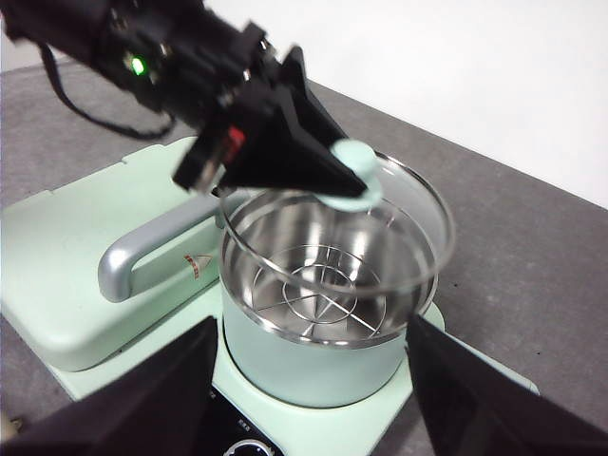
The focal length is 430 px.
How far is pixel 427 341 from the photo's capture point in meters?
0.102

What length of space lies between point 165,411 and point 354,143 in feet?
0.716

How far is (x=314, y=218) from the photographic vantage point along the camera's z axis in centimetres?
35.6

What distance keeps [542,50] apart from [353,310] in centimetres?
48.0

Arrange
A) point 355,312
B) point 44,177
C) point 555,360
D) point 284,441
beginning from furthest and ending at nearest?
point 44,177, point 555,360, point 355,312, point 284,441

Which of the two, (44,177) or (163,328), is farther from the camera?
(44,177)

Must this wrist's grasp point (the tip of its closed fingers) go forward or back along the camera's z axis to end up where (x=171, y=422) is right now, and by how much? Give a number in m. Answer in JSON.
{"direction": "back", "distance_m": 0.033}

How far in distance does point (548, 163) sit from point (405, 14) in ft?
1.039

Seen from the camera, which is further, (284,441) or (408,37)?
(408,37)

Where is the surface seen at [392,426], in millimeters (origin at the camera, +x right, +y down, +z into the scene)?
(69, 169, 364)

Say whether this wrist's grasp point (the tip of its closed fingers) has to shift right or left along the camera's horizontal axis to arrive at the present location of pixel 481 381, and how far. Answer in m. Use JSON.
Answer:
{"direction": "right", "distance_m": 0.032}

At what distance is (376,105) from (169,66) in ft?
2.007

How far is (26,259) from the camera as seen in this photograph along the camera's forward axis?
1.119ft

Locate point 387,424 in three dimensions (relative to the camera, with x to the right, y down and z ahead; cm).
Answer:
(5.4, 14.2, 30.9)

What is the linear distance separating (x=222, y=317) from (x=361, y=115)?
518 millimetres

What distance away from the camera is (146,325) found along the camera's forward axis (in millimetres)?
336

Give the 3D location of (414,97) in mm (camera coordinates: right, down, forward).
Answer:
(175, -219, 728)

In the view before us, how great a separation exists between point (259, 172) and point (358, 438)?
0.642 feet

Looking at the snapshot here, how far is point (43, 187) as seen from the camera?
1.773ft

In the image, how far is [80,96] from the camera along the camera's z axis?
0.717 meters

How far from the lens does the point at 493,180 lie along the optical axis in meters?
0.651

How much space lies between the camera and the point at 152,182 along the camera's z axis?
427mm

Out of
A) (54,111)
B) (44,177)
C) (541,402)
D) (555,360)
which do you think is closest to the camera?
(541,402)

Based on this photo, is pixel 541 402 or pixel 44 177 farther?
pixel 44 177

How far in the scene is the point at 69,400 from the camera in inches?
13.81

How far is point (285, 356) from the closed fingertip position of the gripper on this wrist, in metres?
0.160

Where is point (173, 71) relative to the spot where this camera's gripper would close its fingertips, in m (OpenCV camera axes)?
(-0.072, -0.109, 0.098)
